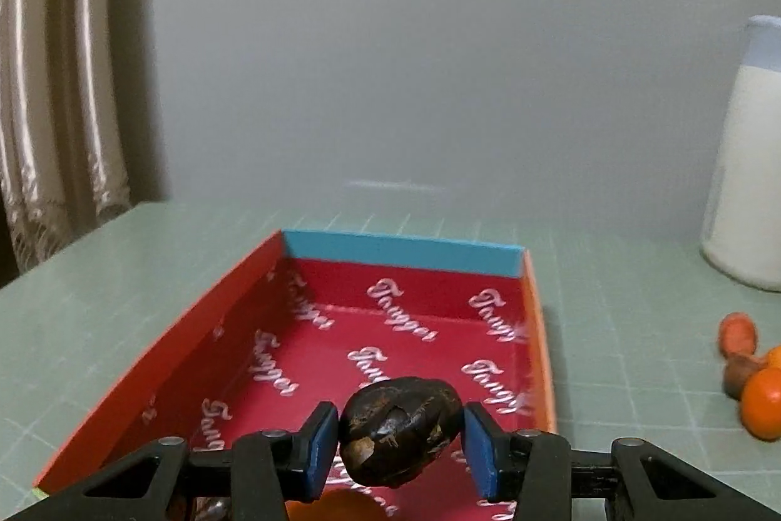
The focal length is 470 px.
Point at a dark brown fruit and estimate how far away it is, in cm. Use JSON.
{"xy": [395, 425], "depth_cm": 12.7}
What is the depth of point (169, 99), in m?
0.57
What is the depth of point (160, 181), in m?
0.63
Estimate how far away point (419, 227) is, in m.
0.47
